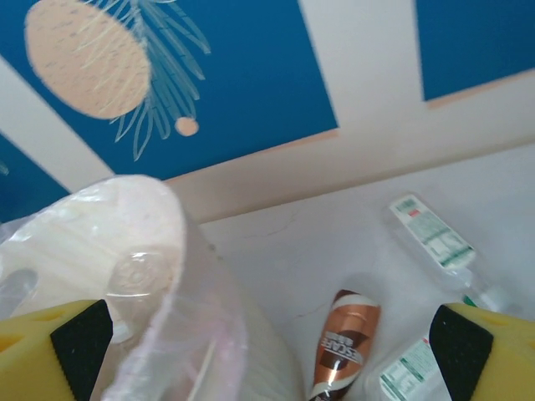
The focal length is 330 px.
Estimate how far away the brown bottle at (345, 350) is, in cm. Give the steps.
True size: about 5.6 cm
Opposite edges: (319, 342), (368, 357)
Apparent size = sqrt((368 - 319)^2 + (357 - 342)^2) = 51 px
Distance from the camera = focal length * true size / apparent size = 330 * 5.6 / 51 = 36.2 cm
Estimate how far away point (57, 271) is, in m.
0.353
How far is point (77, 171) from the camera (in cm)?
61.8
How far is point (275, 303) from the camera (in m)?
0.498
